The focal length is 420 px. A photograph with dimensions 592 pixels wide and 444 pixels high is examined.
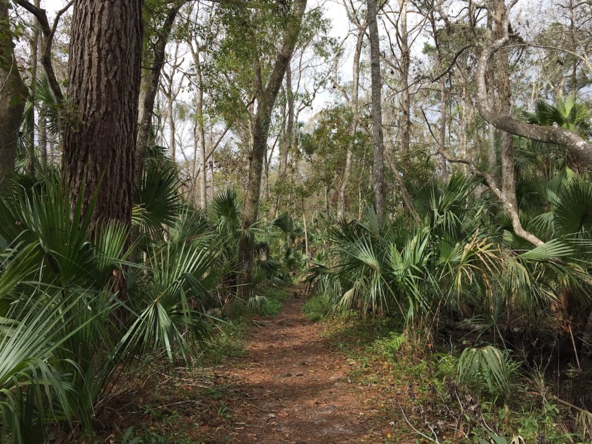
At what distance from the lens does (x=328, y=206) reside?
57.2 feet

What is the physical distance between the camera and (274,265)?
516 inches

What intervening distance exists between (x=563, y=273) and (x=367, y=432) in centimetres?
320

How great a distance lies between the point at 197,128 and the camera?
1778 centimetres

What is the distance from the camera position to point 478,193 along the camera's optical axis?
1368 cm

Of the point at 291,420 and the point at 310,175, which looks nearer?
the point at 291,420

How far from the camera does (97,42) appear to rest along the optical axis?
12.8ft

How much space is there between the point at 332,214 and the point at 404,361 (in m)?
13.7

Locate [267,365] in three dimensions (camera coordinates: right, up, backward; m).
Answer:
(-0.42, -2.15, -6.26)

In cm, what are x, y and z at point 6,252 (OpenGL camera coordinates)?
(-184, -19, -265)

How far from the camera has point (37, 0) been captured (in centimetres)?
1122

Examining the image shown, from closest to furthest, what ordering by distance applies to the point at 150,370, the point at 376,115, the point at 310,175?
the point at 150,370 → the point at 376,115 → the point at 310,175

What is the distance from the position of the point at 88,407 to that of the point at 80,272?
34.9 inches

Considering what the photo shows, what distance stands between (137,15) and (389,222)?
14.1 ft

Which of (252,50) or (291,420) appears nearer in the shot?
(291,420)

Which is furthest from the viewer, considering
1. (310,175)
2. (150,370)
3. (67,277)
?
(310,175)

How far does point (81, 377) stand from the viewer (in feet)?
9.11

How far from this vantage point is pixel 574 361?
276 inches

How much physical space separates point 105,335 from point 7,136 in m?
5.17

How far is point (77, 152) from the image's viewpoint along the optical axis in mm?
3832

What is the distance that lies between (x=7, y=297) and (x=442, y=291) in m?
4.68

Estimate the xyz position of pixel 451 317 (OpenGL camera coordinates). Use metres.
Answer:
(2.84, -1.74, -7.63)

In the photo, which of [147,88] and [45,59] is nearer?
[45,59]
